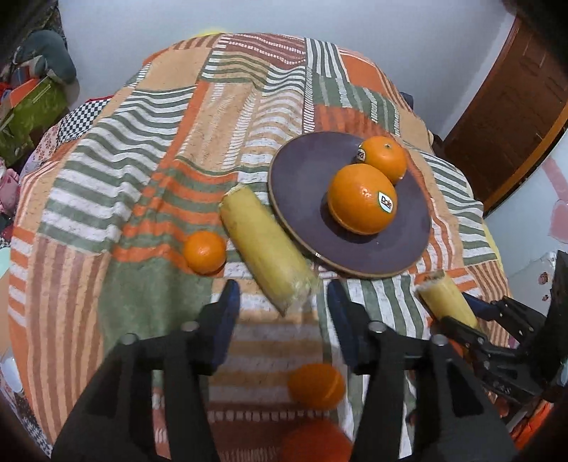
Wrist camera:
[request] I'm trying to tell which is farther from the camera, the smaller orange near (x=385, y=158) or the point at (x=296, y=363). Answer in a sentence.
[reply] Ranking the smaller orange near (x=385, y=158) and the point at (x=296, y=363) by depth, the farther comes out as the smaller orange near (x=385, y=158).
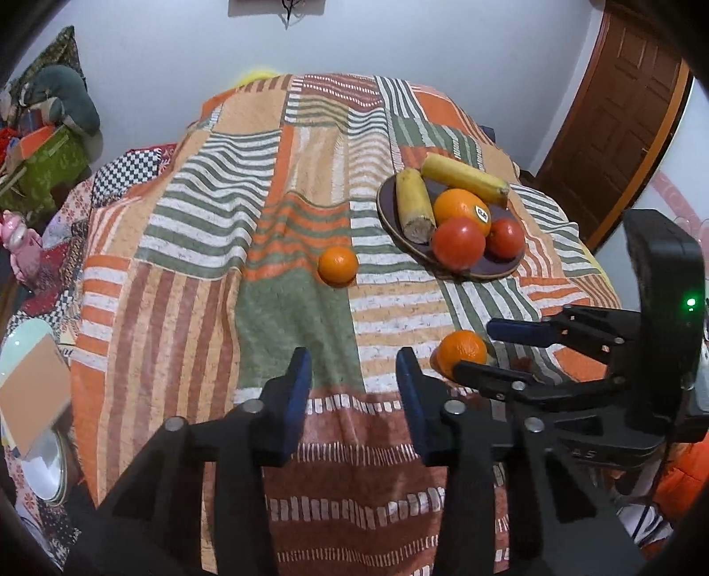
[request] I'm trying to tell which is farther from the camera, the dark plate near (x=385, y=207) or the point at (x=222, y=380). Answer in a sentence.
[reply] Ranking the dark plate near (x=385, y=207) and the point at (x=222, y=380) by depth, the farther comes out as the dark plate near (x=385, y=207).
